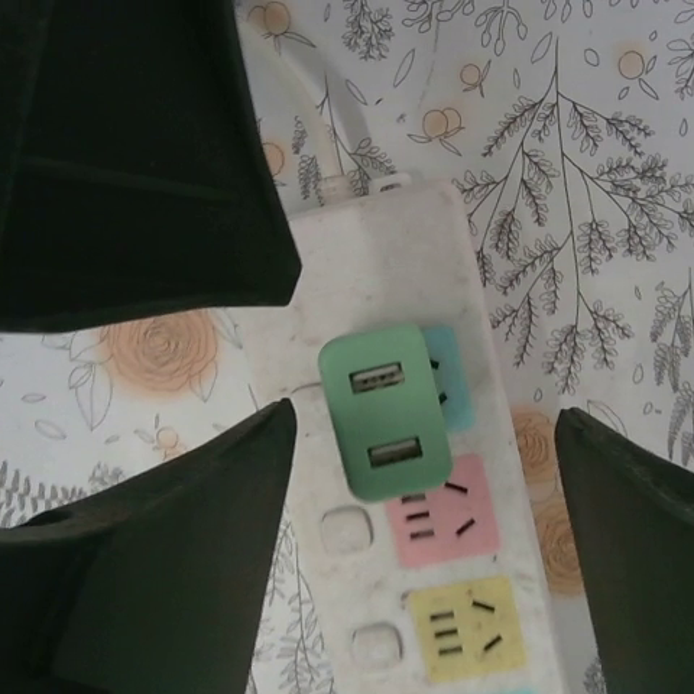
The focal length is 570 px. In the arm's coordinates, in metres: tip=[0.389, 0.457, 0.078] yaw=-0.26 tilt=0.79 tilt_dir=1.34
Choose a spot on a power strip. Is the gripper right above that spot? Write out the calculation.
Power strip: pixel (430, 584)
Where the gripper would land: (424, 417)
Offset right in the picture ≈ 0.001 m
Offset up in the picture ≈ -0.063 m
Picture right, in the arm's axes = (cos(yaw), sin(yaw)) = (cos(-0.26), sin(-0.26)) = (0.966, -0.257)
Picture up, in the arm's axes = (-sin(yaw), cos(yaw)) = (0.257, 0.966)
Move = offset right * picture right + offset up * picture up = 0.001 * (0.966, -0.257) + (-0.063) * (0.257, 0.966) = (-0.015, -0.061) m
Goal = tip + move = (0.389, 0.457) + (-0.015, -0.061) = (0.374, 0.396) m
Length of the move = sqrt((-0.015)^2 + (-0.061)^2) = 0.063 m
Lined up (within 0.02 m)? 0.063 >= 0.02, so no
